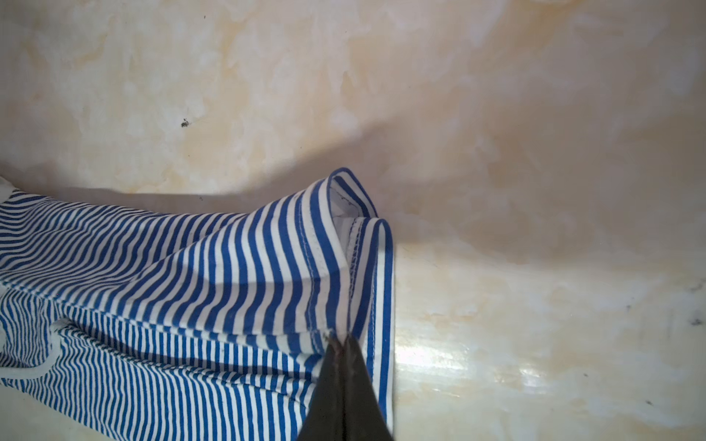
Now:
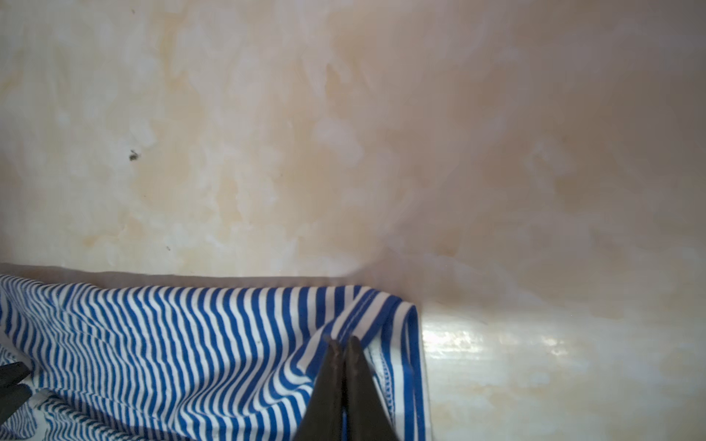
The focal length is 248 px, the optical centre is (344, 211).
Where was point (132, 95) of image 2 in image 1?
[192, 77]
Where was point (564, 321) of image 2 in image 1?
[485, 264]
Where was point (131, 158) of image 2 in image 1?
[183, 125]
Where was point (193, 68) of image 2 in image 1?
[245, 64]
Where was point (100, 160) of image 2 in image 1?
[156, 124]
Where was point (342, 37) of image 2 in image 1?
[355, 56]
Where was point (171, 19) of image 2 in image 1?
[233, 26]
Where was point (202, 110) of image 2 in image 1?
[246, 94]
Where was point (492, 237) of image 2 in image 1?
[443, 202]
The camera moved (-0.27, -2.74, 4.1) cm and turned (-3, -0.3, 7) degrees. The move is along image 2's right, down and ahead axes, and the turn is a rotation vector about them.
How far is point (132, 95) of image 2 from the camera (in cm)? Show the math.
Match in image 1: (192, 77)
Lens distortion: small, but non-square pixels can throw off triangulation
Estimated depth ≈ 14.5 cm
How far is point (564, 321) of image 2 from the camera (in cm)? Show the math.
Match in image 1: (485, 264)
Lens distortion: small
With the camera's turn undone = (485, 264) rotated by (3, 0.3, -7) degrees = (490, 233)
Shift in y = 233 − 321 = -88 px
Pixels from centre = 233 − 211 = 22 px
Depth = (focal length × move down − pixels from centre × move ahead) ÷ shift = (248 × (-2.74) − 22 × 4.1) ÷ (-88) = (-679.52 − 90.2) ÷ (-88) = -769.72 ÷ (-88) = 8.7 cm
